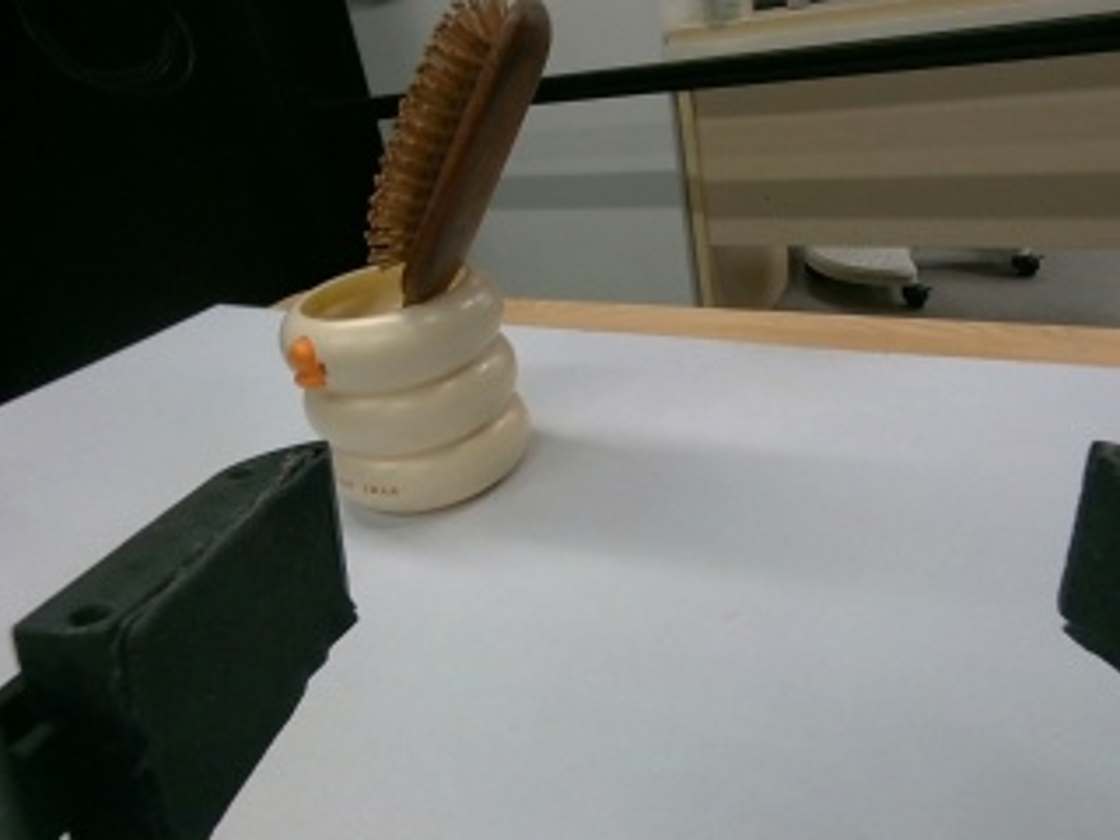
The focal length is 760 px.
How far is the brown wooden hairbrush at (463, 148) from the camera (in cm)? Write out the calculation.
Real size: about 4.2 cm
Edge pixels: (398, 121), (501, 164)
Size in pixels = sqrt((501 - 398)^2 + (164 - 121)^2) = 112 px
Distance from the camera = focal length * real size / size in pixels = 760 * 4.2 / 112 = 28.5 cm
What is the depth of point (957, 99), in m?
1.273
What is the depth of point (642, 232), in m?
1.627
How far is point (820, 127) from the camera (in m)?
1.394
